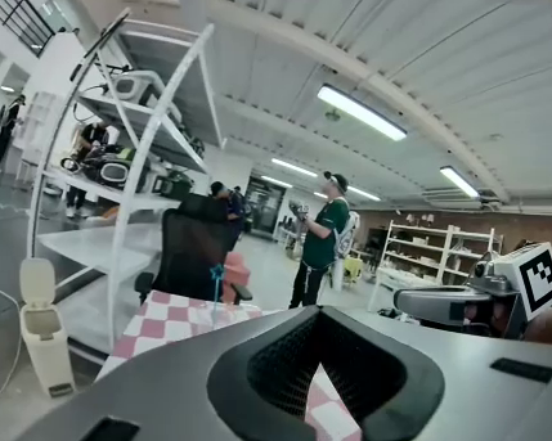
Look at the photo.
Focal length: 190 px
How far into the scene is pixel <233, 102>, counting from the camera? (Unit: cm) It's roughly 320.8 cm from the lens.
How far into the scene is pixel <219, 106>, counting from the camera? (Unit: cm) It's roughly 332.8 cm from the lens.
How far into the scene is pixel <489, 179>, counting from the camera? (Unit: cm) It's roughly 204.4 cm from the lens.
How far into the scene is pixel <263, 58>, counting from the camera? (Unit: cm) It's roughly 198.5 cm from the lens.
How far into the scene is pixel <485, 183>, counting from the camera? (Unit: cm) It's roughly 211.7 cm from the lens.
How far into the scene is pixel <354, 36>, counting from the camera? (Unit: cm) It's roughly 125.0 cm from the lens.
